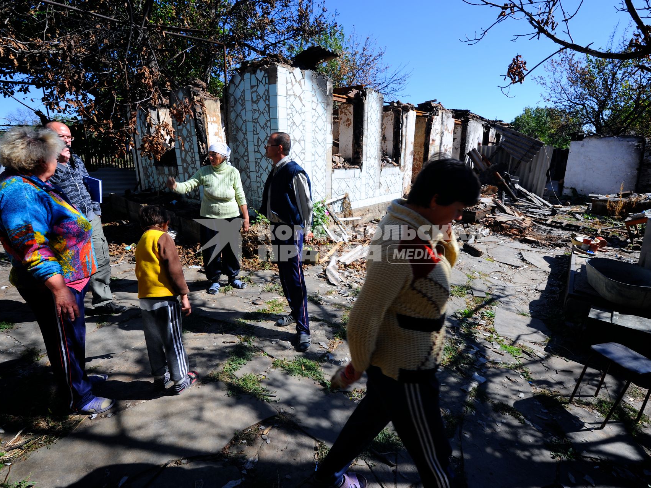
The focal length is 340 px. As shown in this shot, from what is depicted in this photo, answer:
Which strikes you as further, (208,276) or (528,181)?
(528,181)

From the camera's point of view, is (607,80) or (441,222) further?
(607,80)

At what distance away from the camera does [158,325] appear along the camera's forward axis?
8.38 ft

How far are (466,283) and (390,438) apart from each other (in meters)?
3.91

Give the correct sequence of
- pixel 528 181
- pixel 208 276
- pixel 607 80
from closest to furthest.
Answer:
1. pixel 208 276
2. pixel 528 181
3. pixel 607 80

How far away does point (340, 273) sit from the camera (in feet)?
18.6

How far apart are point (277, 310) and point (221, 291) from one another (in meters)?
1.01

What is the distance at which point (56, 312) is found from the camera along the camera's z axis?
86.9 inches

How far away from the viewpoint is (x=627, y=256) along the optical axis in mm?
7349

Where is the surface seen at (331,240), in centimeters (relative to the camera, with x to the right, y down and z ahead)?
(13, -7, 703)

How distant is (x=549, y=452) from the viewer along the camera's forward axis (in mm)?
2423

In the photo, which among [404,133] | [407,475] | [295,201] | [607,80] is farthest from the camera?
[607,80]

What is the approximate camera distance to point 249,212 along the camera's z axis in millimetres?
6592

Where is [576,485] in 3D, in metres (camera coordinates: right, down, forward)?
(1.66, 1.60, 2.17)

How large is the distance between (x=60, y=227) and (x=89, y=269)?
0.37 m

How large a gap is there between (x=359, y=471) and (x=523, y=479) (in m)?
1.11

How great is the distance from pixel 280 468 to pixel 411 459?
893 millimetres

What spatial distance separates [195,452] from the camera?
223cm

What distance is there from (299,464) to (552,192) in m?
18.1

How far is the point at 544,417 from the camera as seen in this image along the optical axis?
278 cm

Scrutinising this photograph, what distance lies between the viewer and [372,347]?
1.44m

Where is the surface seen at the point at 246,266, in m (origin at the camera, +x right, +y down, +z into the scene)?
(-1.33, 0.39, 5.79)

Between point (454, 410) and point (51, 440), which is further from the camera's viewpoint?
point (454, 410)
